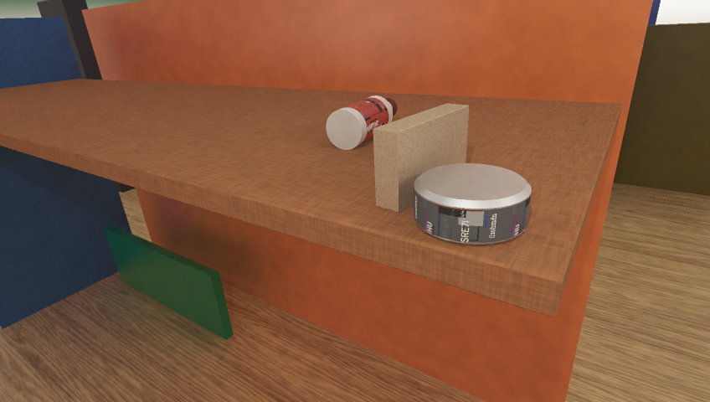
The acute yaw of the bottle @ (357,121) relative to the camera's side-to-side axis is 63 deg.
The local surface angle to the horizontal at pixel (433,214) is 90 deg.
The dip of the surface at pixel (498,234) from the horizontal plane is 90 deg.
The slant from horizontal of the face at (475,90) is 90 deg.
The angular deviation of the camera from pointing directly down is 66 deg.
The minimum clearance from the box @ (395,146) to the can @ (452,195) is 1.1cm.
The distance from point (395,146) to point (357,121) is 18.6cm.
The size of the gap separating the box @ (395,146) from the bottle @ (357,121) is 11.7cm.
